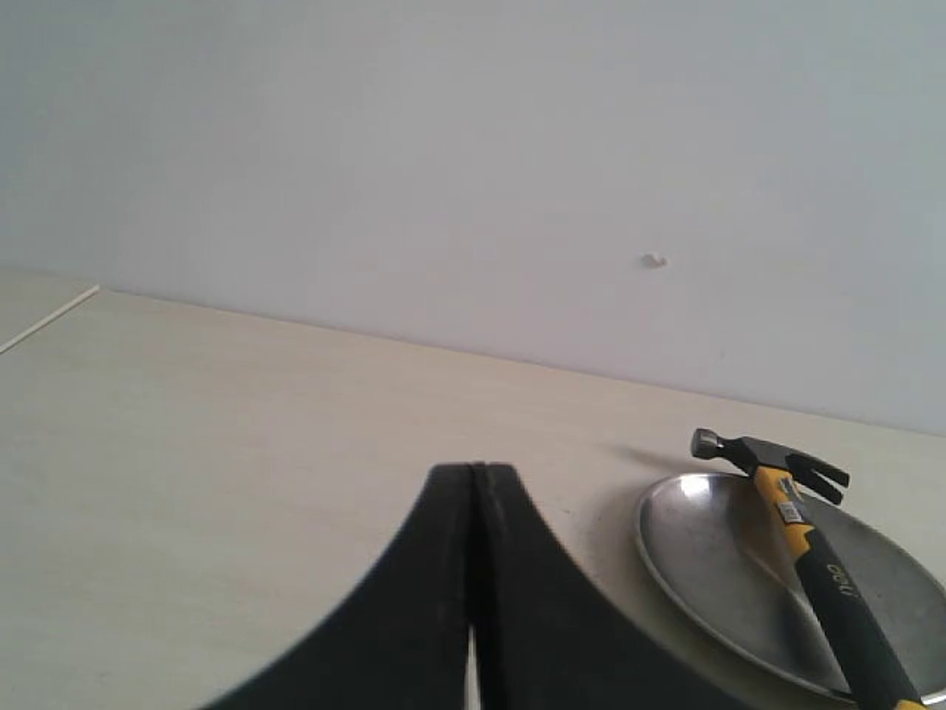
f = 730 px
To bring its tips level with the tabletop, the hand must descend twenty-two centimetres.
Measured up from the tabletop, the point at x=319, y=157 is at sixteen centimetres.
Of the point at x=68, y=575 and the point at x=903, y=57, the point at x=68, y=575 is lower.
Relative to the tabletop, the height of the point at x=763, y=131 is twenty-five centimetres.
